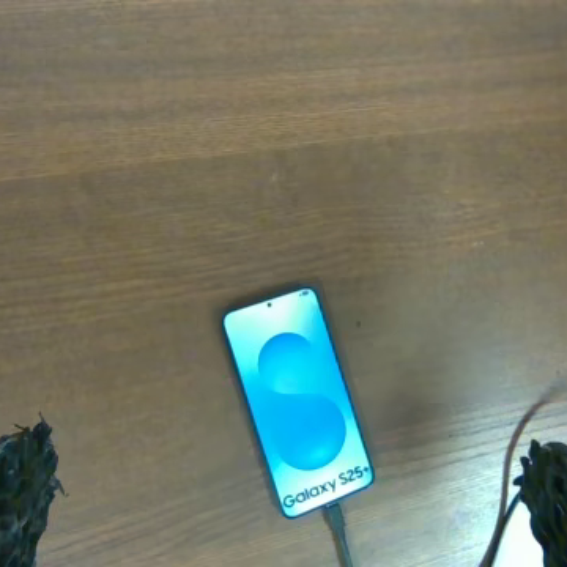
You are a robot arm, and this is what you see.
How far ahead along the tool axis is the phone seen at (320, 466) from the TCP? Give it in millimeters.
The phone seen at (320, 466) is 207 mm ahead.
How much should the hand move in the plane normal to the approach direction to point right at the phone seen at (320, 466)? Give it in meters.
It's 0.016 m right and 0.213 m down.
